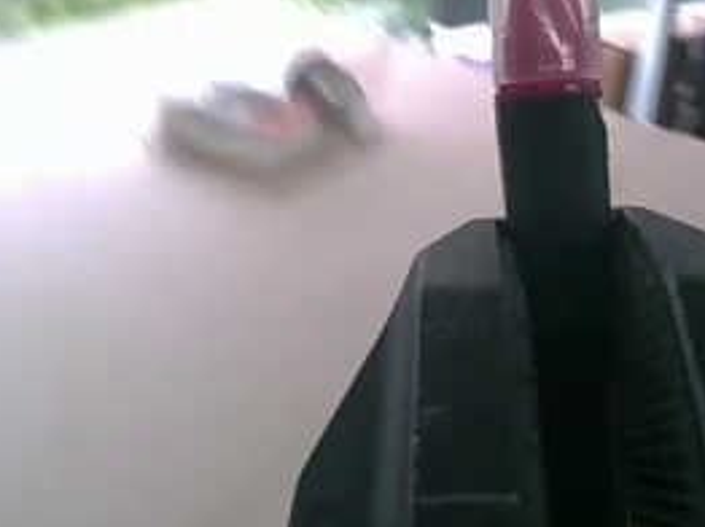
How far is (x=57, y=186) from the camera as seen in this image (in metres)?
0.500

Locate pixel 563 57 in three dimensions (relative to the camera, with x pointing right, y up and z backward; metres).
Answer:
(0.019, 0.019, -0.095)

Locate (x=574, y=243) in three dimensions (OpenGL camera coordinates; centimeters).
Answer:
(2.0, 0.2, -9.2)

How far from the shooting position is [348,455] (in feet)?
0.230

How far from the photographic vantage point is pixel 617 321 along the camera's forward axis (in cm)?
9.0

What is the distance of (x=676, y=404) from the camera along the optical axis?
0.069 m

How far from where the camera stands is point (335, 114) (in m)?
0.626

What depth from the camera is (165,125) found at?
0.577 metres

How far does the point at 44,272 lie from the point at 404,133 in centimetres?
25.2

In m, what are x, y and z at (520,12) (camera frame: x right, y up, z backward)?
(0.016, 0.024, -0.097)

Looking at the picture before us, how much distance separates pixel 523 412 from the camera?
0.068 metres

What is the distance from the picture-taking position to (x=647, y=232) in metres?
0.088

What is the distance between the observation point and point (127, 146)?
548 mm
